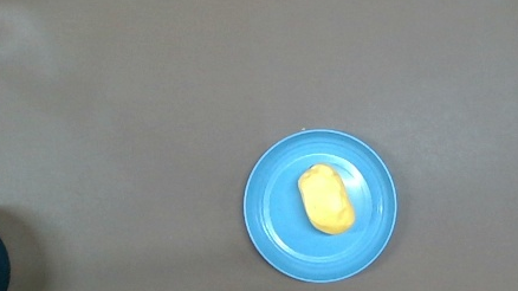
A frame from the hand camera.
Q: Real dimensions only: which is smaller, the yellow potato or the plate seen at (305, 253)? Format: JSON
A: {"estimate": "yellow potato"}
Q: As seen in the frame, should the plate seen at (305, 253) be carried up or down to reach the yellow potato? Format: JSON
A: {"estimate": "up"}
